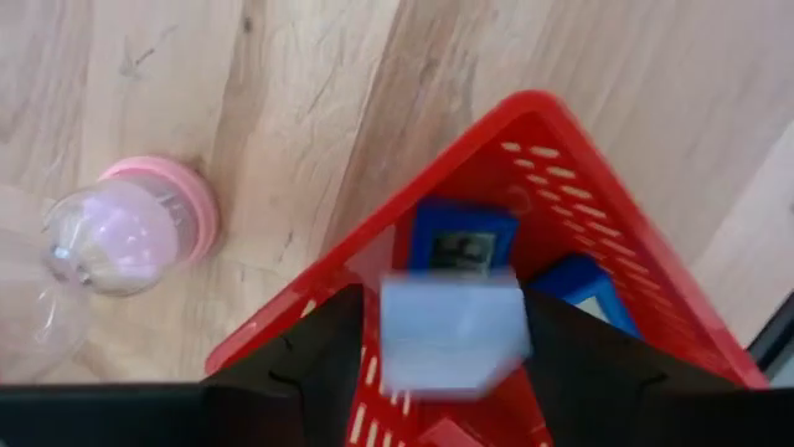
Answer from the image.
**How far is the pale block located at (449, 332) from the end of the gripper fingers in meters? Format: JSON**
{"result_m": 0.02}

